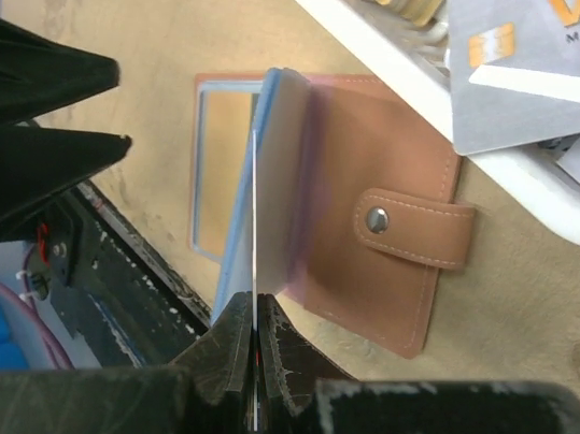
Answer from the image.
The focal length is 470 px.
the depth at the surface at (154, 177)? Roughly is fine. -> 12 in
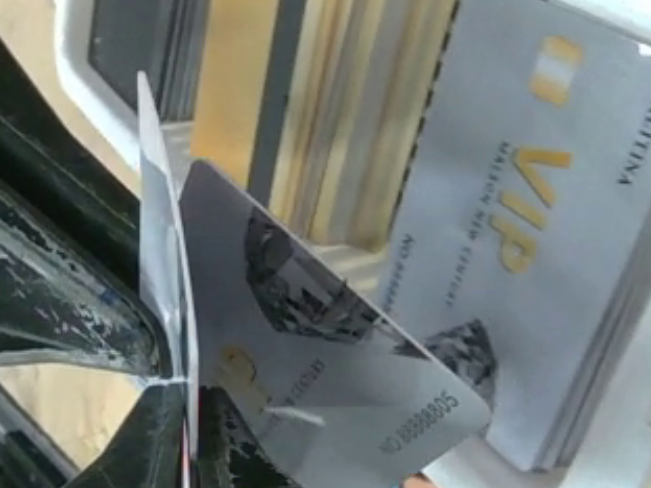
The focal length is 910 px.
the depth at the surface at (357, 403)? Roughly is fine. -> 5 in
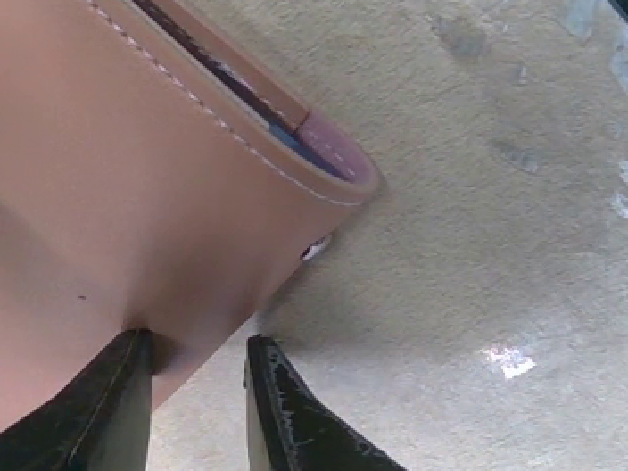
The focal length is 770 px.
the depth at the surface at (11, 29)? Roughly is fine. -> 4 in
